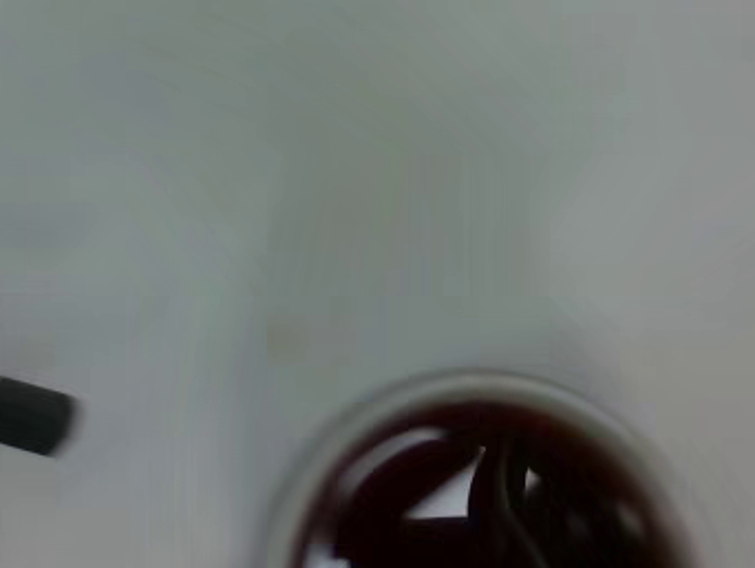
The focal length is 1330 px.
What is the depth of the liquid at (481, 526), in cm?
30.7
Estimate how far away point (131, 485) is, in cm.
32.3
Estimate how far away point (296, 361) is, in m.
0.329
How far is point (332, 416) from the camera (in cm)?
32.4
